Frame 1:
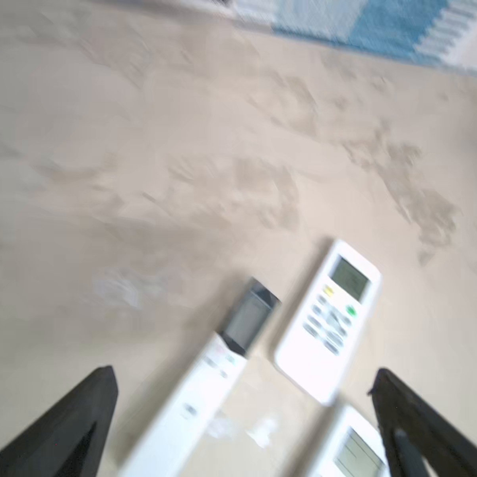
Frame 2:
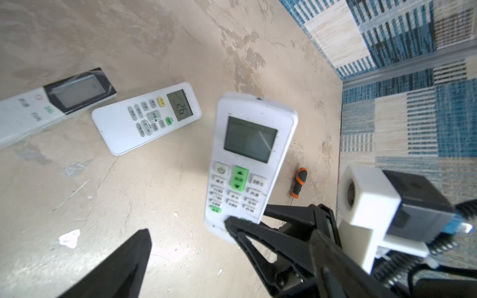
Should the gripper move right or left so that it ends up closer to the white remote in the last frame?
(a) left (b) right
a
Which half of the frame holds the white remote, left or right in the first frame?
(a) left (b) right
b
